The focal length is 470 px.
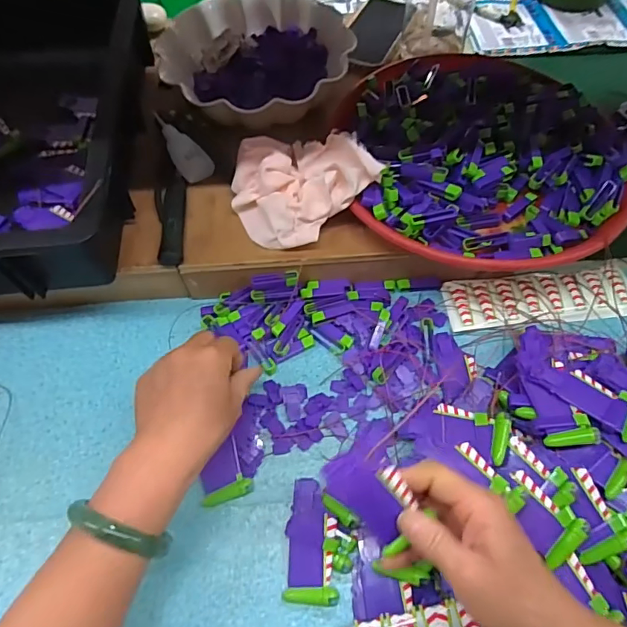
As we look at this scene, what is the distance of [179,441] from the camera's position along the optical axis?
0.34 meters

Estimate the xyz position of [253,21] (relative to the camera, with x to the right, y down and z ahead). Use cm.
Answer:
(-7.6, -37.8, 61.1)

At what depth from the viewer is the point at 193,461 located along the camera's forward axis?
1.117 feet

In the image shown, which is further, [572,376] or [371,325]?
[371,325]

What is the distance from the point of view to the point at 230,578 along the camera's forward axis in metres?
0.39

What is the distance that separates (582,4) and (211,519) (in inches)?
38.57

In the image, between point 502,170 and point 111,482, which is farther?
point 502,170

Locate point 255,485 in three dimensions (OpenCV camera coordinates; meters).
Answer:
(-0.050, 0.151, 0.419)

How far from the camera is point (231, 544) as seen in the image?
15.61 inches

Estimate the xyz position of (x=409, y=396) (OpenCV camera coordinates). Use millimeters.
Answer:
(92, 79, 447)

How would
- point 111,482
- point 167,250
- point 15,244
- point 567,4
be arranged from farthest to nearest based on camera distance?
point 567,4, point 167,250, point 15,244, point 111,482

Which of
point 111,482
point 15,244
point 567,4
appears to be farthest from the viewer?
point 567,4

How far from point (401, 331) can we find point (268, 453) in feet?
0.57

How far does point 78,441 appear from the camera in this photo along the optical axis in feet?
1.45

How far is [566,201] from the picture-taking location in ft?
1.55

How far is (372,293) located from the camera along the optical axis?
19.21 inches

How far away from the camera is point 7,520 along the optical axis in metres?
0.41

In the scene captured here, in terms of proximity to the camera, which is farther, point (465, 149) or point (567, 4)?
point (567, 4)

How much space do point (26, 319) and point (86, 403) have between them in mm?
126

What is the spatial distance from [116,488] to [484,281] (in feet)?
1.29

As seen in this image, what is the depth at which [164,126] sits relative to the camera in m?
0.51

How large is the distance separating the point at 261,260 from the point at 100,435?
220 millimetres

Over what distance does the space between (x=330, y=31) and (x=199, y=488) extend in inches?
21.03
